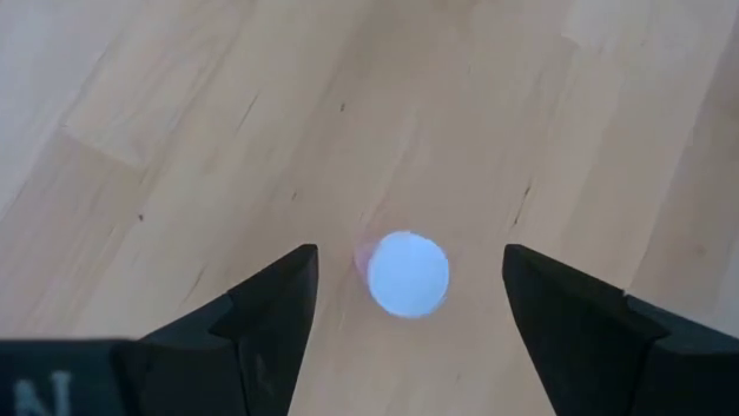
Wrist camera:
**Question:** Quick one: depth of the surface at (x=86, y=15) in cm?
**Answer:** 17.0 cm

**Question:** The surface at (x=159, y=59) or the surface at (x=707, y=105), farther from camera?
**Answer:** the surface at (x=707, y=105)

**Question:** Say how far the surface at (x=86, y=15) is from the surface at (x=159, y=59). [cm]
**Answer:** 3.7 cm

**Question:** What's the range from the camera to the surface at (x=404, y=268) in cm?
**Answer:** 12.2 cm

